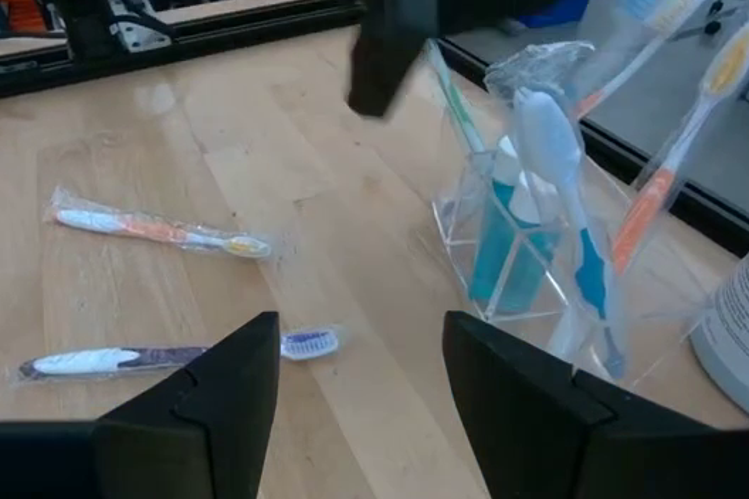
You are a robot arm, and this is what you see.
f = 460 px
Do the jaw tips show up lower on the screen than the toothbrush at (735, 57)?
yes

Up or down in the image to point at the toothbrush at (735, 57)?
up

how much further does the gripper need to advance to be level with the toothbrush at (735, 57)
about 119 millimetres

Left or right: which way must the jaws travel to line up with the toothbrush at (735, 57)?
right

